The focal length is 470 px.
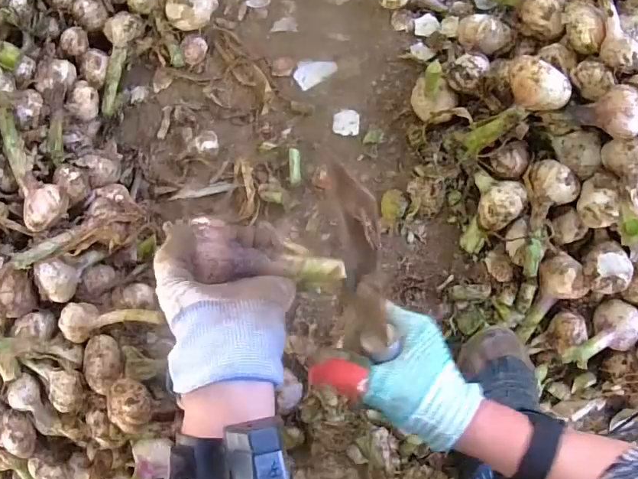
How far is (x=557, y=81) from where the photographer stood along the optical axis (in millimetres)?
351

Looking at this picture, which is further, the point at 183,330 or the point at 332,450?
the point at 332,450

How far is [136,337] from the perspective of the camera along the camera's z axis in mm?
448

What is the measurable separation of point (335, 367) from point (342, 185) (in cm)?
22.9

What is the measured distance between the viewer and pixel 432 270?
0.481 meters

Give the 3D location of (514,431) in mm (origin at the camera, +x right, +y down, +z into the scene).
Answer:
(127, 125, 269)

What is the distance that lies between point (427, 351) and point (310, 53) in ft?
1.107

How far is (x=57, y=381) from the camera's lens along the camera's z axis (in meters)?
0.405

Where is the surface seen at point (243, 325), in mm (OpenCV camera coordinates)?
(-47, 53, 289)

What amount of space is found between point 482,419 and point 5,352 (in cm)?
43.1

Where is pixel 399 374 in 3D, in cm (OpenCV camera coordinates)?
(5.1, 8.6, 28.9)

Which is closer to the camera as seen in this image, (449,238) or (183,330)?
(183,330)

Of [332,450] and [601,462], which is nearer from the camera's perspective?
[601,462]

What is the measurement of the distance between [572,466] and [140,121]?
1.761 ft

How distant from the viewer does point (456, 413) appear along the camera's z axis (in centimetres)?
28.2

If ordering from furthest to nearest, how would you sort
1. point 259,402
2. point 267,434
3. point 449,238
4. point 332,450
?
point 449,238 > point 332,450 > point 259,402 > point 267,434

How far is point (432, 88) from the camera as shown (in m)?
0.473

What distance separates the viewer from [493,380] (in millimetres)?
435

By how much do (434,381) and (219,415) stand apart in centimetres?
13.9

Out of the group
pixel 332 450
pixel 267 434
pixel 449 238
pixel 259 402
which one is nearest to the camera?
pixel 267 434

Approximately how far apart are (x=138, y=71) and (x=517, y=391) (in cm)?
55.3

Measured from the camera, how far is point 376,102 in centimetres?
47.8

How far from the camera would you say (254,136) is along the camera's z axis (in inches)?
19.30
